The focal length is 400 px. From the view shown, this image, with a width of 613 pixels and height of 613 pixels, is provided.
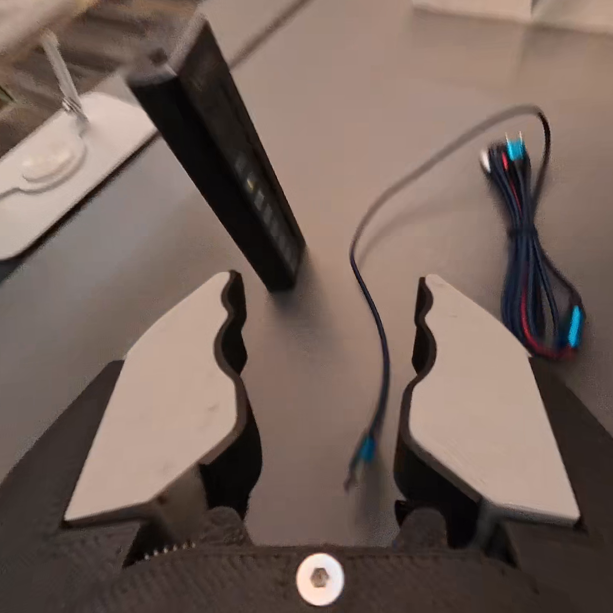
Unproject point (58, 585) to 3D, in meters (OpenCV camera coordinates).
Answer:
(-0.033, 0.037, 0.056)

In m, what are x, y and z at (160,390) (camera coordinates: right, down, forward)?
(-0.030, 0.017, 0.085)

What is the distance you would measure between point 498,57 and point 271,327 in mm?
329

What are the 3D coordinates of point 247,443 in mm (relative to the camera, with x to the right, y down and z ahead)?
(-11, 25, 75)

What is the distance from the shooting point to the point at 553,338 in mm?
225

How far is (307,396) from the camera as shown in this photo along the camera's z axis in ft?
0.83

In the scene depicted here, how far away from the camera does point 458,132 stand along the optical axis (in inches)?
12.81

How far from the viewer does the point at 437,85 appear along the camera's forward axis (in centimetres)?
36.3

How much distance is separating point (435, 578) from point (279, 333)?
0.23m

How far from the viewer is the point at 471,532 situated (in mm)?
63

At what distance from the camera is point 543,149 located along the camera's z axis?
0.960 ft

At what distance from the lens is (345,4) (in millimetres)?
480

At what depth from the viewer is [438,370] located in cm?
8.5

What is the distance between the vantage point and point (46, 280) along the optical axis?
1.231 ft
